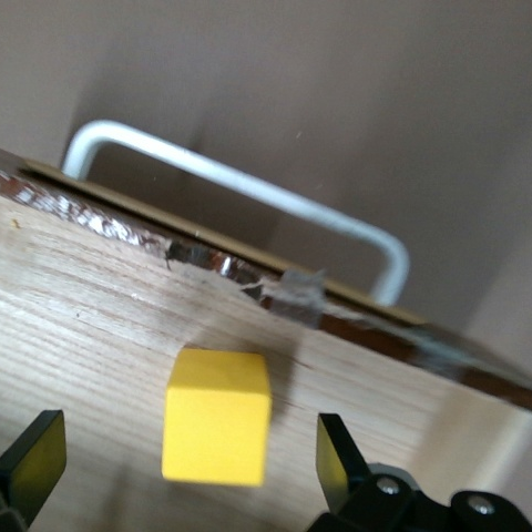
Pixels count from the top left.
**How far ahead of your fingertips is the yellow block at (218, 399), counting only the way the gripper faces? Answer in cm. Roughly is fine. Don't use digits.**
three centimetres

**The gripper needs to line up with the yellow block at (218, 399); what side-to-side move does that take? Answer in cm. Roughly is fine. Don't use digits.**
one centimetre to the right

